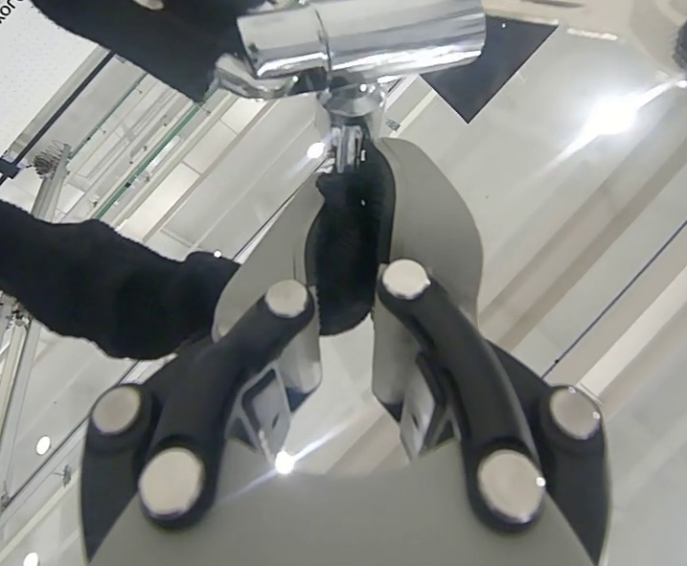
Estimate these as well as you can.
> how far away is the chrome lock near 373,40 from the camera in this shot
approximately 9.7 cm
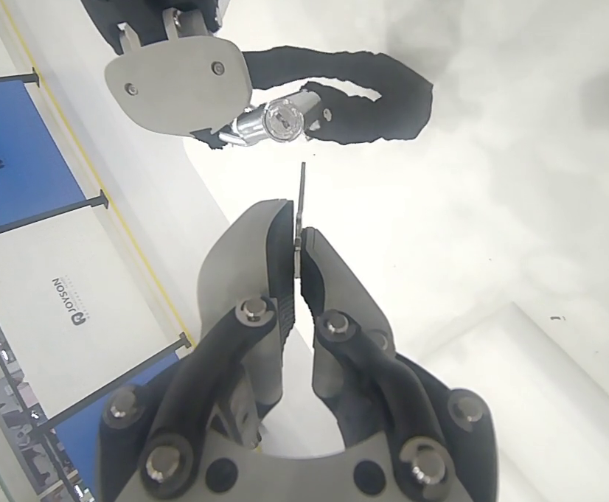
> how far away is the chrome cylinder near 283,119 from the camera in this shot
approximately 16.4 cm
